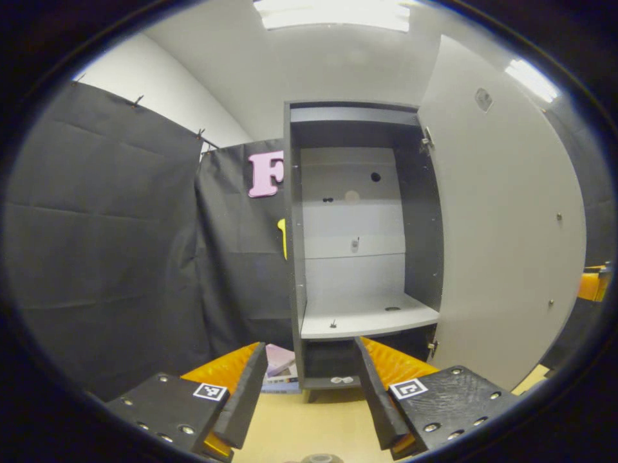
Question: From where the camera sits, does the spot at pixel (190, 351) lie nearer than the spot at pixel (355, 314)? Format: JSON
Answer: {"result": false}

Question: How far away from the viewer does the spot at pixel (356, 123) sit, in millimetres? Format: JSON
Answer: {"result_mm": 506}

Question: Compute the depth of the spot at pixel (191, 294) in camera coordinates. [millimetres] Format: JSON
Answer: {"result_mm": 977}

